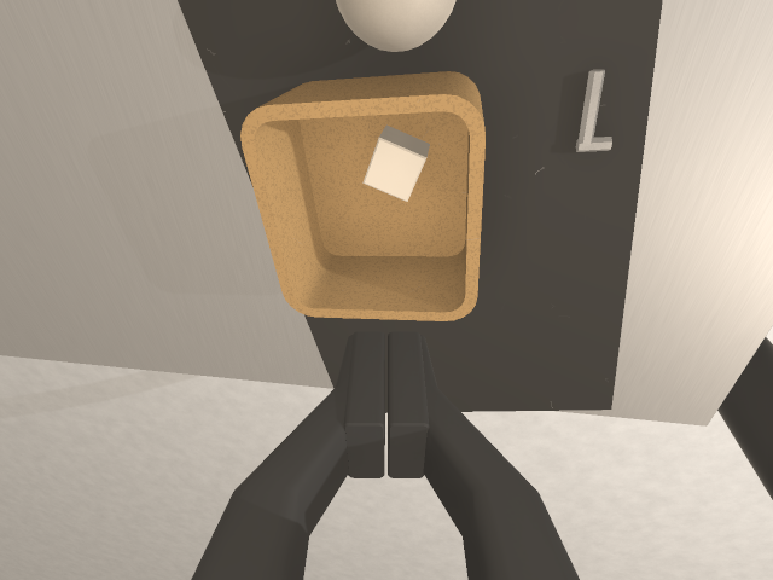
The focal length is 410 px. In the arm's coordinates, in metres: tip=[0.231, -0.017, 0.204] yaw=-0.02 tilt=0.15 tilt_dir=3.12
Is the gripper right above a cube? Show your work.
Cube: pixel (396, 163)
Going straight down, the gripper lands at: (426, 174)
Error right in the picture ≈ -0.016 m
Error up in the picture ≈ 0.016 m
Picture right, in the arm's axes = (cos(yaw), sin(yaw)) = (cos(-0.02), sin(-0.02)) = (1.000, -0.020)
Picture up, in the arm's axes = (-sin(yaw), cos(yaw)) = (0.020, 1.000)
Move = error right × picture right + error up × picture up = -0.016 × (1.000, -0.020) + 0.016 × (0.020, 1.000) = (-0.016, 0.016) m
Goal = tip + move = (0.231, -0.017) + (-0.016, 0.016) = (0.215, -0.001) m
Distance to move = √((-0.016)² + 0.016²) = 0.023 m
Lined up (within 0.02 m)? 0.023 ≥ 0.02, so no
